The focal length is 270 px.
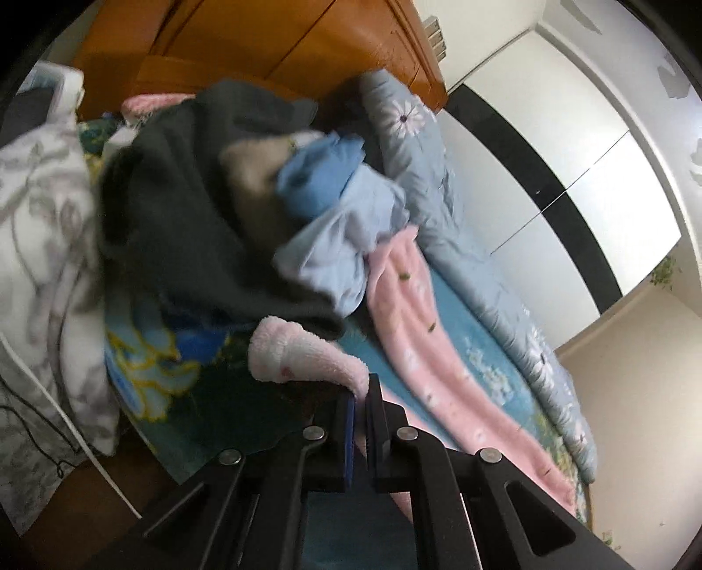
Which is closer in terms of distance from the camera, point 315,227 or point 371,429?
point 371,429

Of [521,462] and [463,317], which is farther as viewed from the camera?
[463,317]

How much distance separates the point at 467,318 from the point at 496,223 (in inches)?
53.80

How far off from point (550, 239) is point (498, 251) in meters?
0.434

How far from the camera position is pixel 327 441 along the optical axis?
0.246 ft

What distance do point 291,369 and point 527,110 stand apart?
2.174 metres

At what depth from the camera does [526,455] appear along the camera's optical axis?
1.322 ft

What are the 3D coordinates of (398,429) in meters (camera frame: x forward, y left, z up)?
(0.079, -0.014, -0.038)

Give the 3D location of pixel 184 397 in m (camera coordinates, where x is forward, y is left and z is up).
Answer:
(0.152, 0.118, -0.061)

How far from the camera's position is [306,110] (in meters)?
0.361

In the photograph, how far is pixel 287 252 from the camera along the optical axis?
14.0cm

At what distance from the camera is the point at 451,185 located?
926 mm

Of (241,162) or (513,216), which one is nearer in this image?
(241,162)

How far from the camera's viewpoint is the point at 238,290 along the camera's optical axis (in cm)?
14.7

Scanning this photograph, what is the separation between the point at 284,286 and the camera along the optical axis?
6.75 inches

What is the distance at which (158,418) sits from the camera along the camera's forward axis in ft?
0.431

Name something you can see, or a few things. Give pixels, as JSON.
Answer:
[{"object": "dark green fleece garment", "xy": [176, 211]}]

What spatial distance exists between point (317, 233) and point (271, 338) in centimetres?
6.2
